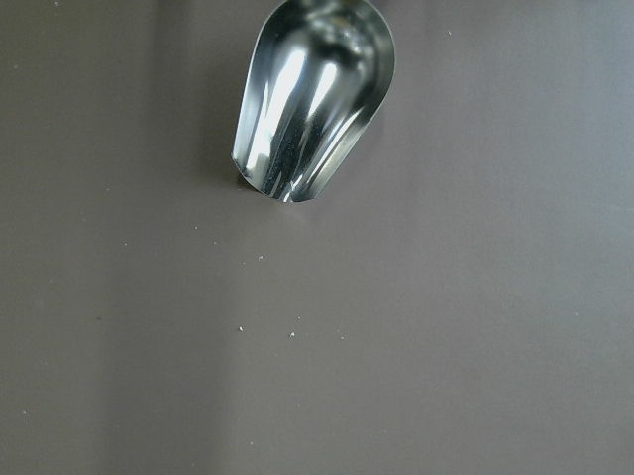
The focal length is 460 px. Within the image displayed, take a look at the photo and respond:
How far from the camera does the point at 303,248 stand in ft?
1.150

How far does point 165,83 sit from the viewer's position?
348mm

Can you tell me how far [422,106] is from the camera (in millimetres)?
355

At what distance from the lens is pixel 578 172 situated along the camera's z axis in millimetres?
360

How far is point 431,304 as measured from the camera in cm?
35.3

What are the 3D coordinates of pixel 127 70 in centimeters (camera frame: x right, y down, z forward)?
(-14.5, -12.6, 34.7)

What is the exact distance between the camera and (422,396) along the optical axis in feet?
1.155

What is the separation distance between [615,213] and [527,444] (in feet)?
0.637

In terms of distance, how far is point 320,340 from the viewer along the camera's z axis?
1.147ft

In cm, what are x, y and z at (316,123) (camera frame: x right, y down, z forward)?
(-0.1, -8.0, 32.6)

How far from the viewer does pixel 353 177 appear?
1.155 feet

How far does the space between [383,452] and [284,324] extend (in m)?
0.124

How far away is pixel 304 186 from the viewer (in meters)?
0.337

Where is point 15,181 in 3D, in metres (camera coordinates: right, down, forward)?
(-0.227, -0.041, 0.343)

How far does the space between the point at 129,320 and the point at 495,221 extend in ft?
0.952

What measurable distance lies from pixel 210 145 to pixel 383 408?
0.789ft

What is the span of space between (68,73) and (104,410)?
10.04 inches

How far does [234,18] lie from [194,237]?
0.171 metres
